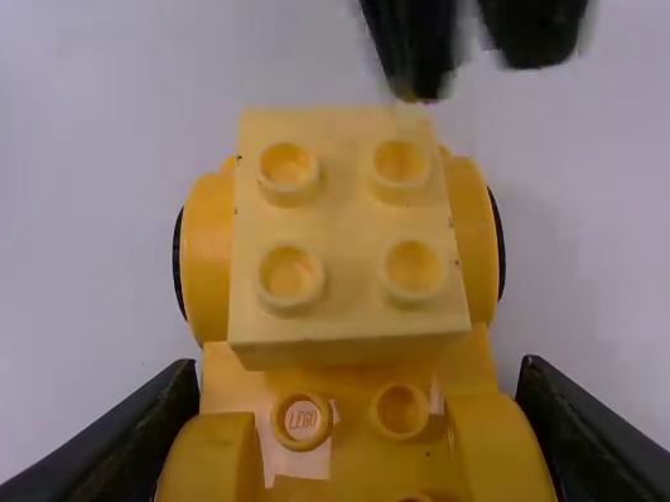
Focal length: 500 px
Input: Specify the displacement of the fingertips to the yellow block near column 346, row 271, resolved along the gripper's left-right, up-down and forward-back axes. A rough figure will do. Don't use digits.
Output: left: zero centimetres, then up: three centimetres, then back: one centimetre
